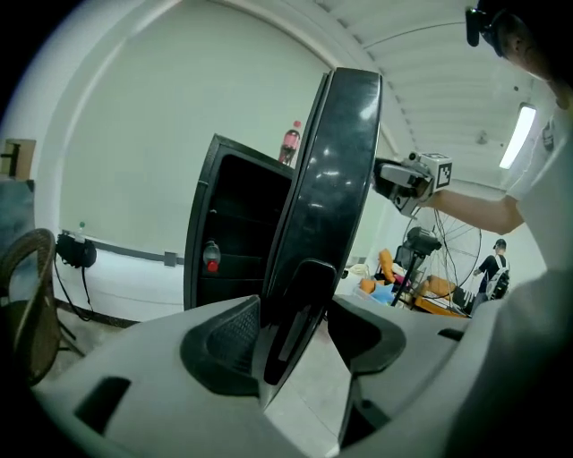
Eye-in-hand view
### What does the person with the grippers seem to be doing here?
They seem to be opening or closing the door of a small black cabinet or fridge.

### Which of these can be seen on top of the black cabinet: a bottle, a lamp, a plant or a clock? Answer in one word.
Bottle

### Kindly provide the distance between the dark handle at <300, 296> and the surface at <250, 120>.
around 1.041 m

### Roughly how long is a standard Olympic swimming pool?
50 metres

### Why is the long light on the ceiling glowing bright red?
It isn't red; it's glowing white.

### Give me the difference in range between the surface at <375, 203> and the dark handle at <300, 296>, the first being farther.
around 1.775 m

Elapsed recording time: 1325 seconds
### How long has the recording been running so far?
The recording has been running for 1325 seconds.

